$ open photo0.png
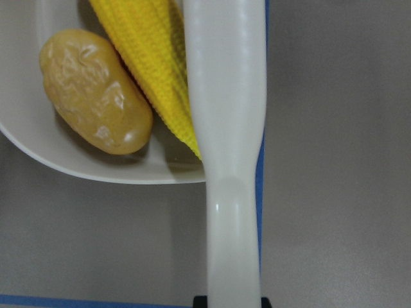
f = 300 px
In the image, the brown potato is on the left.
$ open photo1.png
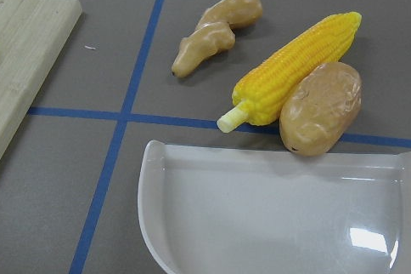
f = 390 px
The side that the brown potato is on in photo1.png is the right.
